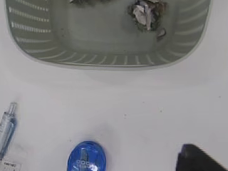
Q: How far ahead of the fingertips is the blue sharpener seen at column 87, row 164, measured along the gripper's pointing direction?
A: Still 6.7 in.
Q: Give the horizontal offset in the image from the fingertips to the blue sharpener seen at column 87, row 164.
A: 0.3 in right, roughly.
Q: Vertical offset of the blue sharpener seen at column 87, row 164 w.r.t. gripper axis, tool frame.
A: Nudge it 5.3 in down.
